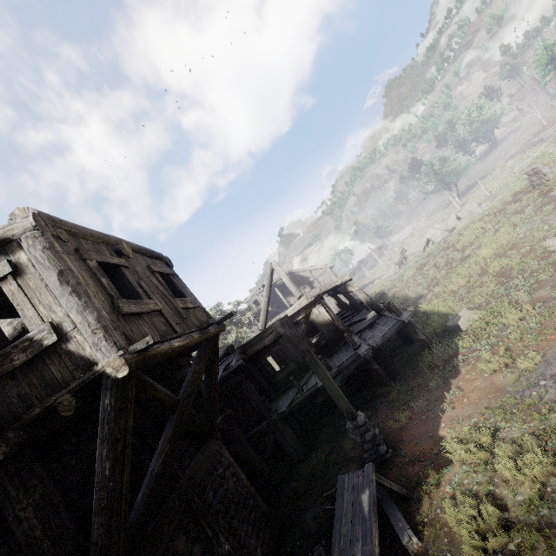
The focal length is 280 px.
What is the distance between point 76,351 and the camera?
4.16 m

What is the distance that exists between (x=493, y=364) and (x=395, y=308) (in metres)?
4.24

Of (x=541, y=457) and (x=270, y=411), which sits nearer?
(x=541, y=457)

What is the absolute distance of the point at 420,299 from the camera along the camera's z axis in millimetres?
17656

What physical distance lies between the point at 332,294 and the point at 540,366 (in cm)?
1461

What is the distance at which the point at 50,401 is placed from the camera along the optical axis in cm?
401

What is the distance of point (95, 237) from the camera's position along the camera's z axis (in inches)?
227

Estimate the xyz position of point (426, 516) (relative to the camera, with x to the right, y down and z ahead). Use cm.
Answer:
(286, 458, 534)

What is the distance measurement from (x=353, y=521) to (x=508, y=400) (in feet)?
14.2

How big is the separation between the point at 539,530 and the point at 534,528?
0.20 ft

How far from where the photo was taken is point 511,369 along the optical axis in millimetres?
7074

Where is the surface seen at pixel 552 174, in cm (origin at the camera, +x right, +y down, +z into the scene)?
(1560, -591, 1582)

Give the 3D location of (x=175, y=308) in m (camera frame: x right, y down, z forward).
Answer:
(-2.57, 0.77, 6.93)

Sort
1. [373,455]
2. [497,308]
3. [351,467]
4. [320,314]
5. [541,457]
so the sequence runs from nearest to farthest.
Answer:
[541,457], [373,455], [351,467], [497,308], [320,314]

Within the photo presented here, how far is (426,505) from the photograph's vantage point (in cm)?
547

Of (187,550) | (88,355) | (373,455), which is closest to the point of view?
(88,355)

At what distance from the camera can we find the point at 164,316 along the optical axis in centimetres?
607

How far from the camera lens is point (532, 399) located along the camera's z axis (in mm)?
5922

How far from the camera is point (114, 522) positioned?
12.7ft

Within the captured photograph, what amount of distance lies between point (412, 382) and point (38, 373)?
1039 centimetres

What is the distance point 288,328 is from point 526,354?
6202mm

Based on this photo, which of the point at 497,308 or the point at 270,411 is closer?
the point at 497,308
